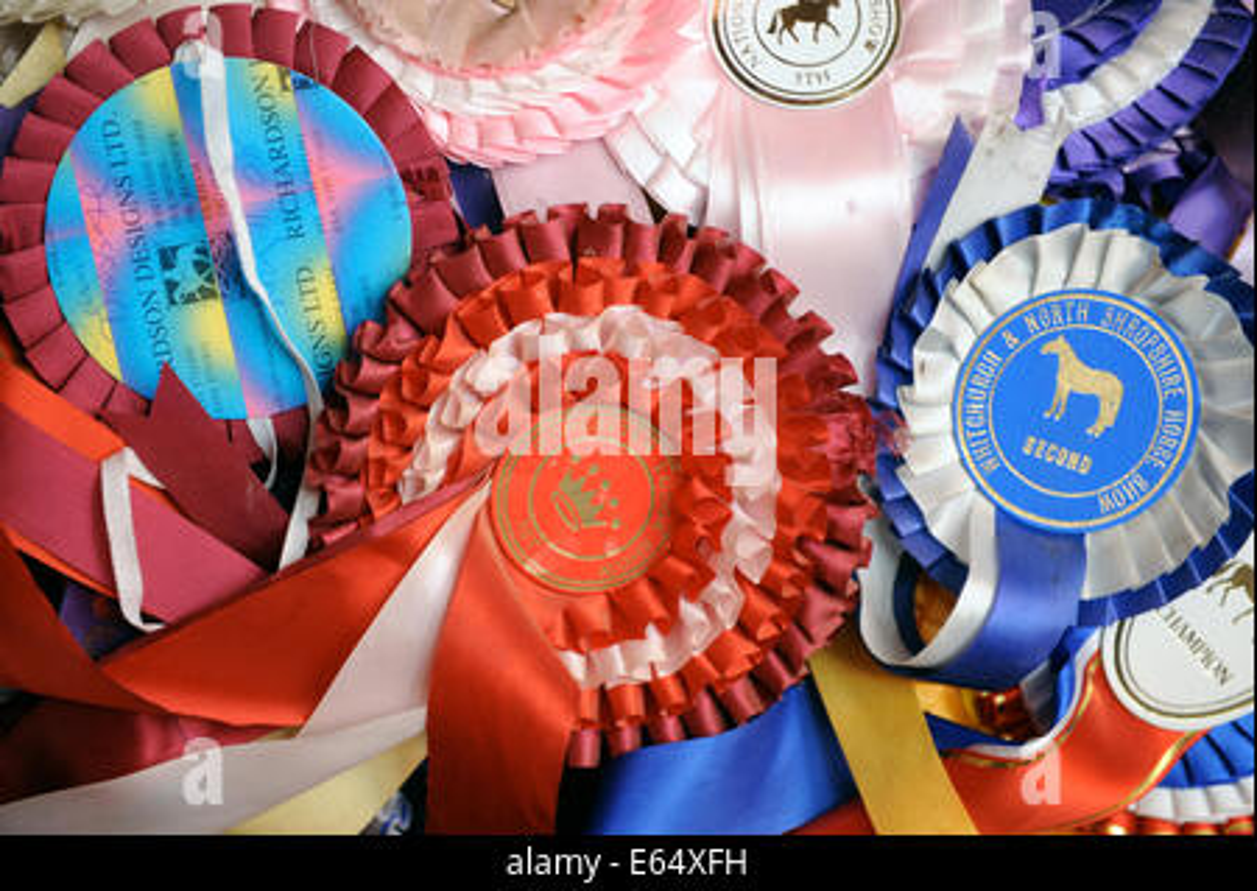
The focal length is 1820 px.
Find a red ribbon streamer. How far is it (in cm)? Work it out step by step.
Location: (495, 708)
Edges: (484, 512), (498, 833)
Span in the image = √((498 − 484)² + (833 − 512)²) = 321 px
Actual span ≈ 8.2 cm
Depth = focal length × actual span / span in the image = 1820 × 8.2 / 321 = 46.5 cm
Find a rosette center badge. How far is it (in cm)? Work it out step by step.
Location: (1076, 411)
Edges: (967, 470), (1182, 350)
Span in the image = √((1182 − 967)² + (470 − 350)²) = 246 px
Actual span ≈ 6.8 cm
Depth = focal length × actual span / span in the image = 1820 × 6.8 / 246 = 50.3 cm
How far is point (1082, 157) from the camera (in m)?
0.507
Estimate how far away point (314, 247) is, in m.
0.469
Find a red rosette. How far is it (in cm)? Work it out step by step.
Location: (699, 498)
Edges: (414, 269), (833, 632)
Span in the image = √((833 − 414)² + (632 − 269)²) = 554 px
Actual span ≈ 14.3 cm
Depth = focal length × actual span / span in the image = 1820 × 14.3 / 554 = 47.0 cm
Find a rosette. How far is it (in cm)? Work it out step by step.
Location: (613, 526)
Edges: (445, 258), (780, 694)
Span in the image = √((780 − 445)² + (694 − 258)²) = 550 px
Actual span ≈ 14.3 cm
Depth = focal length × actual span / span in the image = 1820 × 14.3 / 550 = 47.3 cm
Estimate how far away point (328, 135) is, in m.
0.470
